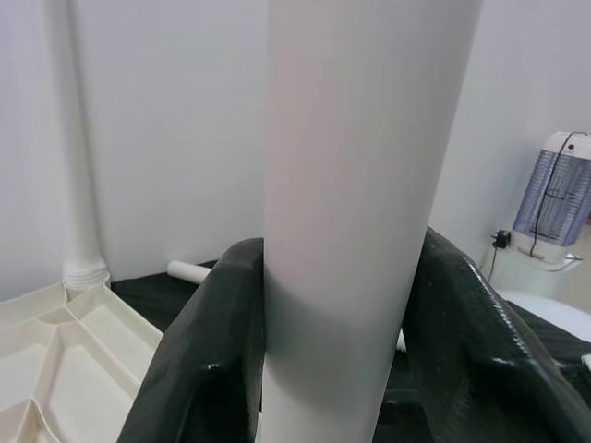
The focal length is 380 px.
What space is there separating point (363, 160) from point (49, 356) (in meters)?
0.442

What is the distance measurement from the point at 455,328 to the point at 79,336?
0.454 m

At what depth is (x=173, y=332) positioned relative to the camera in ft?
0.204

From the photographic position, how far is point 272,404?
0.089 meters

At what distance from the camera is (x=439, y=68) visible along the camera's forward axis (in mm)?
60

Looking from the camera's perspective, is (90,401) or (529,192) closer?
(90,401)

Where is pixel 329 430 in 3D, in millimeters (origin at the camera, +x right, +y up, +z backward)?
(7, -48, -86)

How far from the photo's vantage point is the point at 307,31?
5.9 cm

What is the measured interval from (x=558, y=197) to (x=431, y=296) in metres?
1.329

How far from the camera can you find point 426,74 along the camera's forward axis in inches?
2.35

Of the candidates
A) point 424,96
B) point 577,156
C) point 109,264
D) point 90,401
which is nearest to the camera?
point 424,96

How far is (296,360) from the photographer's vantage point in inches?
3.13

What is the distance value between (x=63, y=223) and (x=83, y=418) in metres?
0.215

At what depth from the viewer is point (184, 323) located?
0.204 ft

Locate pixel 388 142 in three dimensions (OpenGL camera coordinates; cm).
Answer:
(1.4, 1.3, -6.1)

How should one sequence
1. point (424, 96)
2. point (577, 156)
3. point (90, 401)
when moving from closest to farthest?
point (424, 96) < point (90, 401) < point (577, 156)

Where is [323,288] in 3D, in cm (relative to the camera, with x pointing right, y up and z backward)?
(0.4, -1.2, -6.9)

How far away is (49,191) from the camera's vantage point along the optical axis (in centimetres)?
40.9

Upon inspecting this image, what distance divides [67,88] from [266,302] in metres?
0.419

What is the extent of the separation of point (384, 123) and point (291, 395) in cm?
6.3

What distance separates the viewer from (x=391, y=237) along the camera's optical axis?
6.6cm

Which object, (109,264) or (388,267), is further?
(109,264)

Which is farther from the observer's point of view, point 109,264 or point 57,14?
point 109,264
